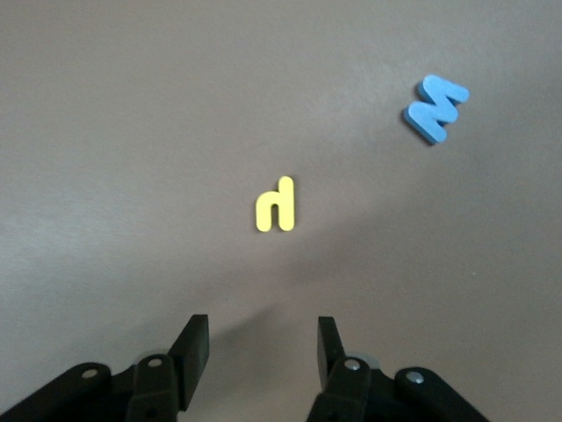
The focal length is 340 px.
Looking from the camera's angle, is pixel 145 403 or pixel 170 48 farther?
pixel 170 48

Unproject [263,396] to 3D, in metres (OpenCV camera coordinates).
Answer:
(-0.014, 0.124, 0.230)

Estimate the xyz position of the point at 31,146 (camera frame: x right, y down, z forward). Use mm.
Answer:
(-153, -41, 204)

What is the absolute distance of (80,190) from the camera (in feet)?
0.686

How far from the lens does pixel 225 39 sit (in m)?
0.209

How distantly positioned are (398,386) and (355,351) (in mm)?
134

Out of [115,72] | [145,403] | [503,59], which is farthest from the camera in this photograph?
[503,59]

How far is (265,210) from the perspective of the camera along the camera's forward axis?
0.697ft

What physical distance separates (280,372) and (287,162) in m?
0.141

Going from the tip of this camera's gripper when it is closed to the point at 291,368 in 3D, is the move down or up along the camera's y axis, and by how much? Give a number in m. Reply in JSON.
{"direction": "down", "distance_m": 0.042}

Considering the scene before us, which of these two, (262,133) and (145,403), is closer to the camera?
(145,403)

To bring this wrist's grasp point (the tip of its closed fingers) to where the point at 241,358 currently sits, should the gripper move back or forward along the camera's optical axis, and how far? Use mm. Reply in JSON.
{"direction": "forward", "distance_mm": 62}

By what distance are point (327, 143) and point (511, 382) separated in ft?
0.716

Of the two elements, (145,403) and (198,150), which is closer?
(145,403)

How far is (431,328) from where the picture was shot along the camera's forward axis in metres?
0.236

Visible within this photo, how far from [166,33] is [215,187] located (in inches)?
3.85

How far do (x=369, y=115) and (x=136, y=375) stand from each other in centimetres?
19.2

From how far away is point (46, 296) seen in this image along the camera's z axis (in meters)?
0.212

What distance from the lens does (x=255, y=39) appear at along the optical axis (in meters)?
0.211

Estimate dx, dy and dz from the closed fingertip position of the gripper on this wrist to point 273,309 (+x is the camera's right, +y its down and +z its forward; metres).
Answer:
(0.004, 0.000, 0.061)

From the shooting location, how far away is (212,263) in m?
0.220

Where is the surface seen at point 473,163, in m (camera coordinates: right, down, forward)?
(0.129, -0.035, 0.230)

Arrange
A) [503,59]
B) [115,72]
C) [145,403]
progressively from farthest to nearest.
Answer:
[503,59] > [115,72] > [145,403]

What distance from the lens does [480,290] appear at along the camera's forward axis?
0.238 m

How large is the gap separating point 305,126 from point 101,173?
13.1 cm

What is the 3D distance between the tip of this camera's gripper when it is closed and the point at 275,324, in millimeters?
63

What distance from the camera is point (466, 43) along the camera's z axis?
22.3cm
